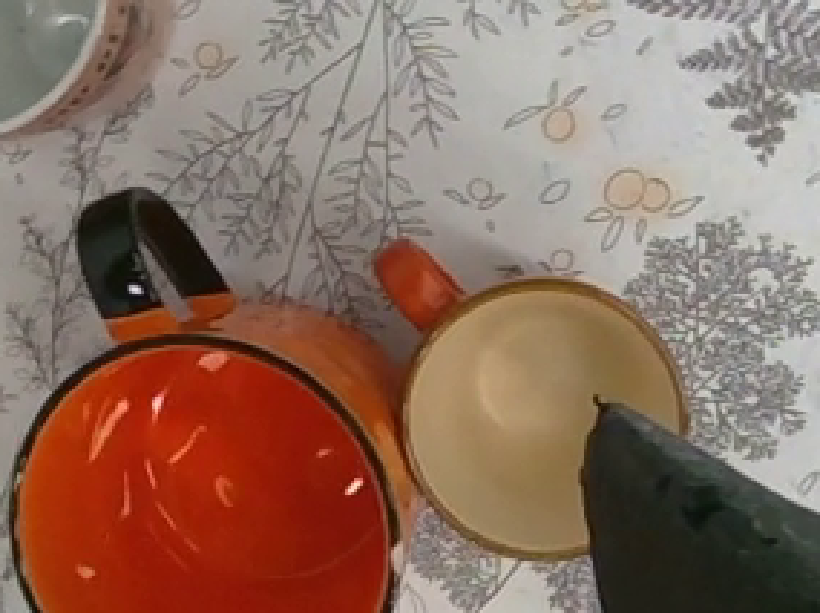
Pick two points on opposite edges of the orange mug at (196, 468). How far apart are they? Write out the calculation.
Real size: about 8.6 cm
Edges: (32, 427), (414, 523)
Size in the image = sqrt((414 - 32)^2 + (523 - 427)^2) = 394 px
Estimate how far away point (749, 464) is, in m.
0.324
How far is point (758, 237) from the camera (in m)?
0.318
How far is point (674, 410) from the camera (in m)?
0.275
